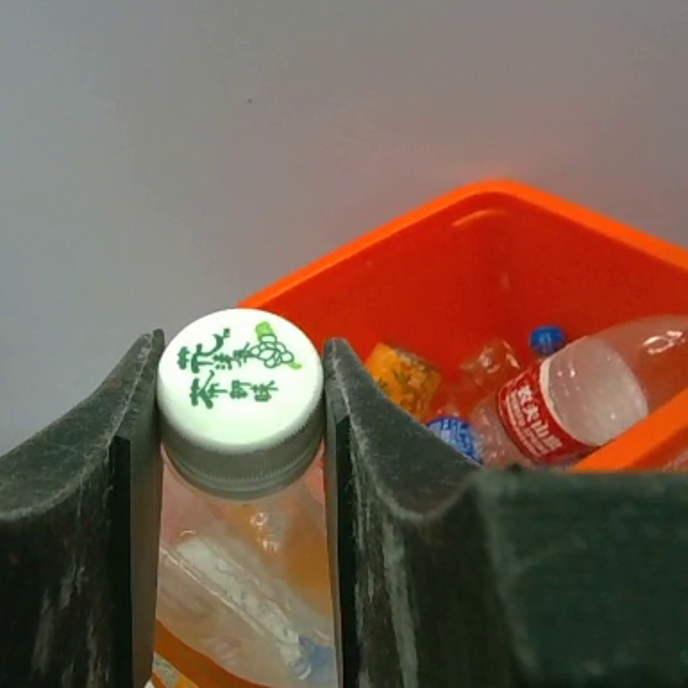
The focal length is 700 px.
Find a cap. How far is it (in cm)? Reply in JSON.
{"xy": [238, 374], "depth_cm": 12.3}
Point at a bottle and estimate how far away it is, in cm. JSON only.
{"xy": [585, 394], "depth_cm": 49.6}
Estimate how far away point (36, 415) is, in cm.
99.6
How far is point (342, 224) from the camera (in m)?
0.698
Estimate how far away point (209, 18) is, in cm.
61.6
